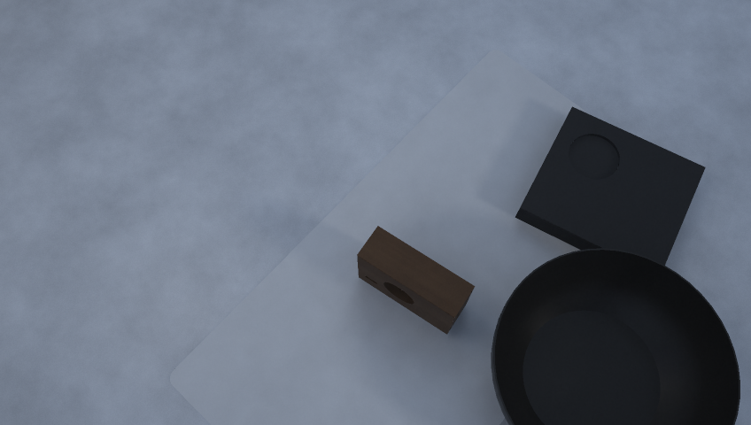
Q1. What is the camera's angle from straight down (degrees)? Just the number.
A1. 22

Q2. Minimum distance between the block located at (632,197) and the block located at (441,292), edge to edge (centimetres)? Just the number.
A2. 9.5

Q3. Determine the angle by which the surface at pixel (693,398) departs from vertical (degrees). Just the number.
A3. 39

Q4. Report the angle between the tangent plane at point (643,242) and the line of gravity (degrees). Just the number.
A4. 90

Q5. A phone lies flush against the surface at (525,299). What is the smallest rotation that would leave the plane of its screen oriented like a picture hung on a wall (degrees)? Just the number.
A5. 32

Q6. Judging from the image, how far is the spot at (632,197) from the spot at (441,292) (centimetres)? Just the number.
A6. 20.4

